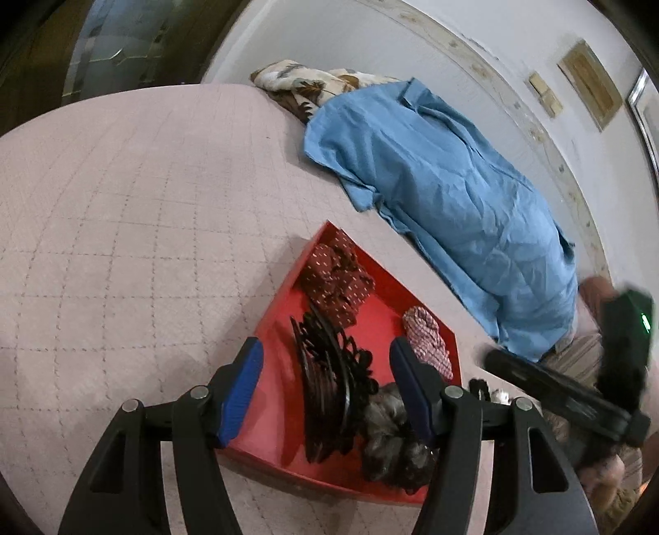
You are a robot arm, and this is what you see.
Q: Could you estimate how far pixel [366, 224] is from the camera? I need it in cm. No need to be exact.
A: 43 centimetres
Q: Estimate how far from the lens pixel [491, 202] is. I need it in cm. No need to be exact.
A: 51 centimetres
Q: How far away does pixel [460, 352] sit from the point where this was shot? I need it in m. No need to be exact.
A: 0.38 metres
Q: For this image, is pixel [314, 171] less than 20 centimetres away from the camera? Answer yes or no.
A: No
